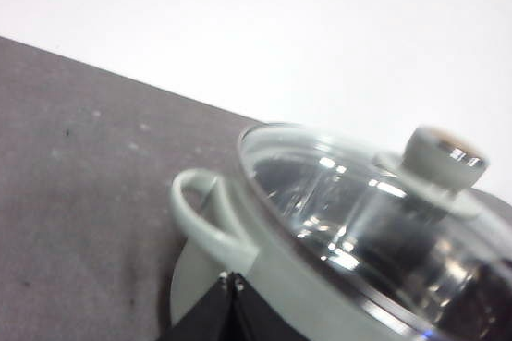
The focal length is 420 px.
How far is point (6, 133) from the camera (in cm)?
43.5
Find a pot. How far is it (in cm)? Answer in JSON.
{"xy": [342, 275], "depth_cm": 17.7}
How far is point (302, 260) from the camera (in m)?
0.188
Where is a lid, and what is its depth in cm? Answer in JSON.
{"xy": [355, 234], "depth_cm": 35.4}
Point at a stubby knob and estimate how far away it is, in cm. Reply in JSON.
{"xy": [444, 161], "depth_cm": 24.0}
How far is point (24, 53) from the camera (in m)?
0.641
